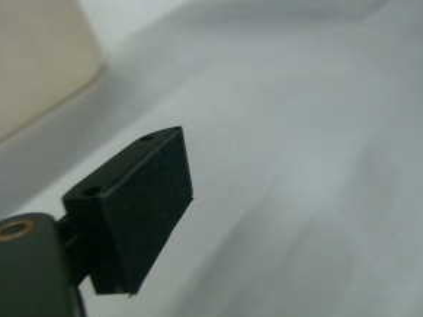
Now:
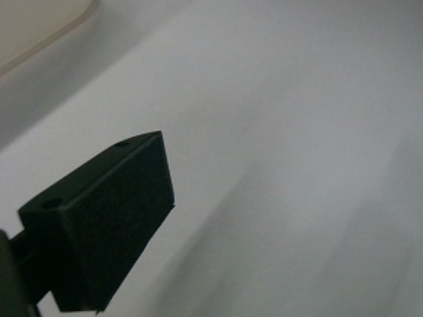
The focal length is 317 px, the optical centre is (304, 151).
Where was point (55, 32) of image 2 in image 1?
[57, 102]
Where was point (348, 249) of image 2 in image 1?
out of view
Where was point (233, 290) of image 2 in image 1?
out of view
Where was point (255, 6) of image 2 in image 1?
[259, 80]
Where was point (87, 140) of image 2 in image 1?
hidden
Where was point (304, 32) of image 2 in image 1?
[307, 110]
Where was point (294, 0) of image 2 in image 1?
[297, 76]
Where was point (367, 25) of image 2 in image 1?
[368, 105]
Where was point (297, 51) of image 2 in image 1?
[299, 130]
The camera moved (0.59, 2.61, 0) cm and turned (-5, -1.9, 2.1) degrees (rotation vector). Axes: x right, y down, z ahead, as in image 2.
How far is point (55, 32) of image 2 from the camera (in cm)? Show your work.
In image 1: (57, 102)
Lens distortion: small
Corrected for the turn = (57, 102) rotated by (5, 1.9, -2.1) degrees = (68, 84)
Parallax in y = 84 − 32 = 52 px
Pixels from centre = 84 − 151 = -67 px
Depth = (focal length × move down − pixels from centre × move ahead) / parallax = (317 × 2.61 − (-67) × 0) / 52 = (827.37 − 0) / 52 = 827.37 / 52 = 15.9 cm
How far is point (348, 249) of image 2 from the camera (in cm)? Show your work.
In image 1: out of view, so can't triangulate
Depth by eye ≈ 11.5 cm
